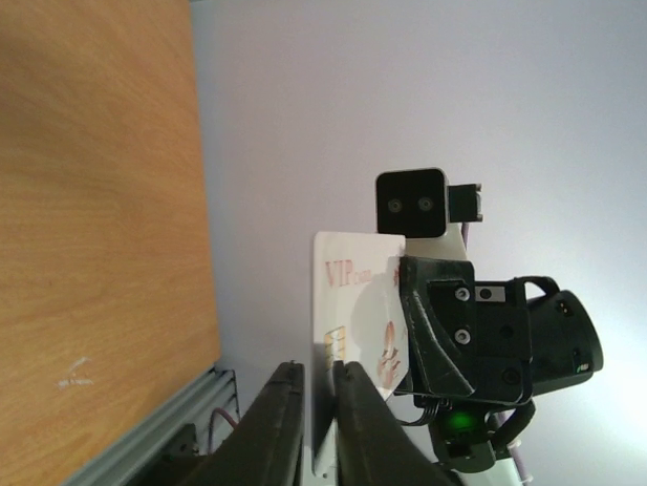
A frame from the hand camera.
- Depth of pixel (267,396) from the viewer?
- ~7.5 centimeters
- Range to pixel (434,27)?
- ~75.0 centimeters
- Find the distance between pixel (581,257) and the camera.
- ~72.5 centimeters
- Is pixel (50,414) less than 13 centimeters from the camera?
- Nope
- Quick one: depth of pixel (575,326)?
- ~26.3 centimeters
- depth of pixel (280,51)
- ~76.4 centimeters
